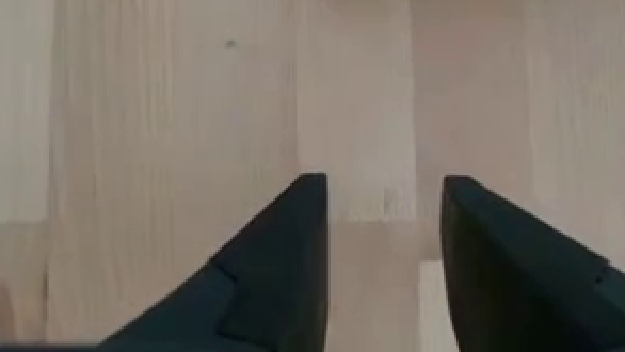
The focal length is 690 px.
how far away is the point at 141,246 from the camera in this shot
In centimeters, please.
about 26.1cm
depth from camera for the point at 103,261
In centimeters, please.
about 26.0cm
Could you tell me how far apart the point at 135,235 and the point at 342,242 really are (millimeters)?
about 77mm
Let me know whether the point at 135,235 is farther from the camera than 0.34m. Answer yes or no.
no
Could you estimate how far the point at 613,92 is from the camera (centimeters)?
about 27.9cm
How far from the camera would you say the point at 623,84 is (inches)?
about 11.0in
